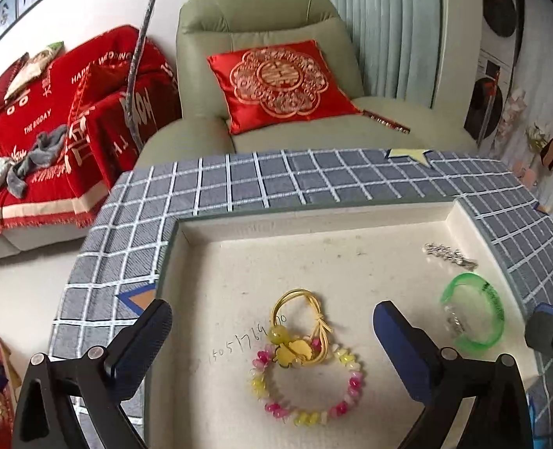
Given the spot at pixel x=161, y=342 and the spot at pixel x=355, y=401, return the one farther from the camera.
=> That's the spot at pixel x=355, y=401.
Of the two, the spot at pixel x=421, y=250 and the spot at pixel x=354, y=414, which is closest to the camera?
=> Going with the spot at pixel x=354, y=414.
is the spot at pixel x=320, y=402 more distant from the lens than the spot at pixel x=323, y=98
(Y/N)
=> N
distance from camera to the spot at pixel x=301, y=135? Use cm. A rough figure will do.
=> Looks like 60 centimeters.
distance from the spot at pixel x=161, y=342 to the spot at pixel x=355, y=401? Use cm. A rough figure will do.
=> About 12 centimeters apart.
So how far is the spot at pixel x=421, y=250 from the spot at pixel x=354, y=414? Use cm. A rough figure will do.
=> Roughly 16 centimeters.
